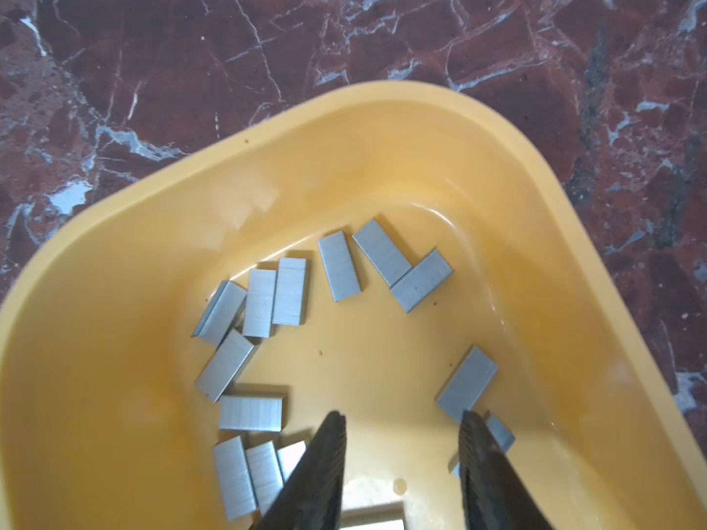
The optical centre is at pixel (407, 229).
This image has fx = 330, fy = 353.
- Give the staples's coordinates in the camera frame, in centimetres, with axes x right, y up, z backward.
= (-6.1, -6.8, -13.8)
